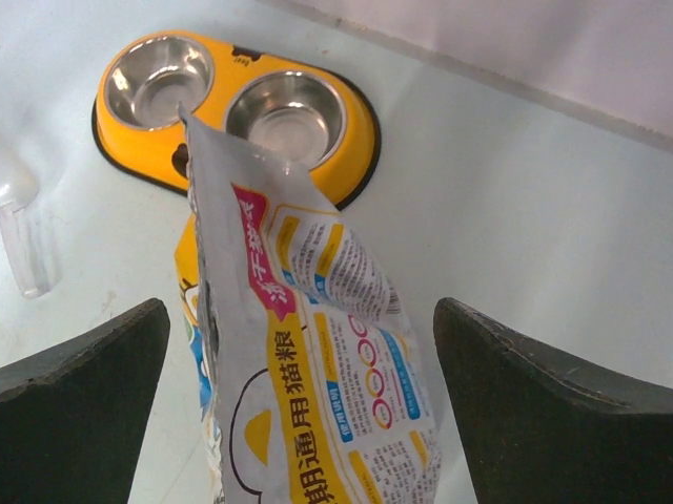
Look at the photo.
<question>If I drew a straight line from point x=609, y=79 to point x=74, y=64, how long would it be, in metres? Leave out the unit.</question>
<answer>0.667</answer>
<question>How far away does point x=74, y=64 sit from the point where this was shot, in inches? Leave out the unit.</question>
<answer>23.7</answer>
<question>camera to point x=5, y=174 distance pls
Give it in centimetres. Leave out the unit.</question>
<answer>54.5</answer>
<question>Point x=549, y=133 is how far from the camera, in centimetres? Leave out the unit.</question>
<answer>53.3</answer>
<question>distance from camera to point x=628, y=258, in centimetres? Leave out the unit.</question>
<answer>48.1</answer>
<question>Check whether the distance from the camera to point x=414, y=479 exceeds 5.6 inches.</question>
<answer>yes</answer>
